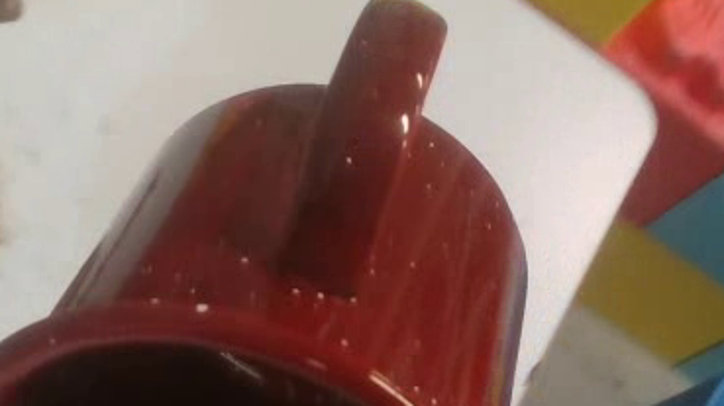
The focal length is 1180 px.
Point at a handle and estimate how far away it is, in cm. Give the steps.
Position in the image: (377, 89)
Opposite edges: (314, 127), (405, 158)
Apparent span = √((405 − 314)² + (158 − 127)²) = 96 px
Real span ≈ 1.3 cm
Distance from the camera = focal length × real span ÷ apparent span = 1180 × 1.3 ÷ 96 = 16.0 cm
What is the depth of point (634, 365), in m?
1.398
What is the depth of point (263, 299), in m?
0.155
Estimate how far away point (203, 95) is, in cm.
53.4
